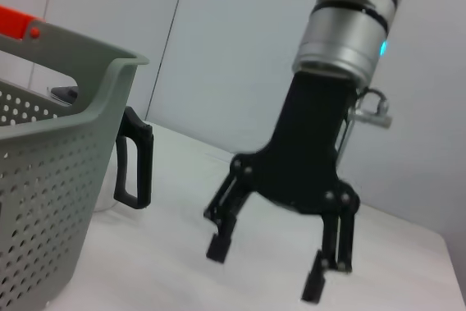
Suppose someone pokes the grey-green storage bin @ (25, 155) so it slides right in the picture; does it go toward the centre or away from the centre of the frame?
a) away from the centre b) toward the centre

b) toward the centre

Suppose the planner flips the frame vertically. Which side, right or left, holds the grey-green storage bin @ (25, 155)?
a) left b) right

a) left

